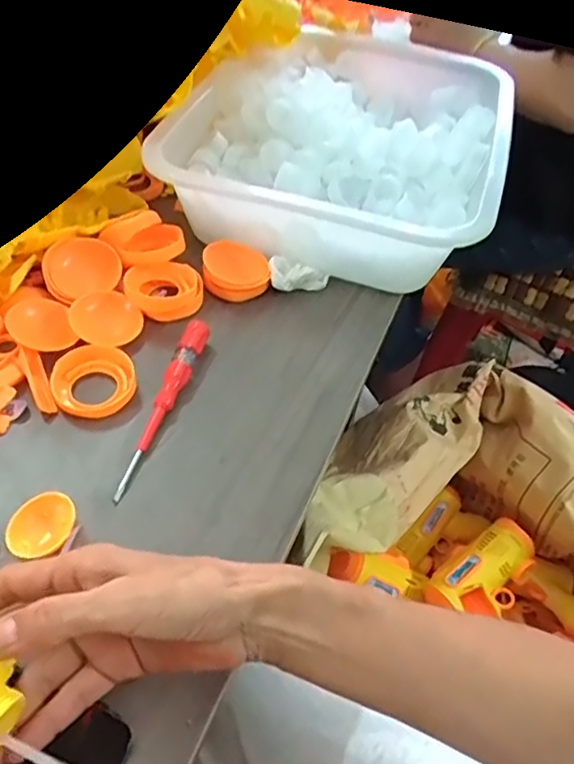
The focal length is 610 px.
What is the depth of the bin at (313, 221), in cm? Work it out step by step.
Opposite edges: (141, 160), (508, 160)
Actual size across the line of sight ≈ 38.0 cm
Size in the image = 508 − 141 = 367 px
Depth = focal length × actual size ÷ size in the image = 610 × 38.0 ÷ 367 = 63.2 cm
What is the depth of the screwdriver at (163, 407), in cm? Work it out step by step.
Opposite edges: (203, 321), (117, 503)
Actual size across the line of sight ≈ 14.4 cm
Size in the image = √((203 − 117)² + (503 − 321)²) = 201 px
Depth = focal length × actual size ÷ size in the image = 610 × 14.4 ÷ 201 = 43.7 cm
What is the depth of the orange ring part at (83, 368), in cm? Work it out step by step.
Opposite edges: (49, 382), (137, 382)
Actual size across the line of sight ≈ 6.3 cm
Size in the image = 137 − 49 = 88 px
Depth = focal length × actual size ÷ size in the image = 610 × 6.3 ÷ 88 = 43.7 cm
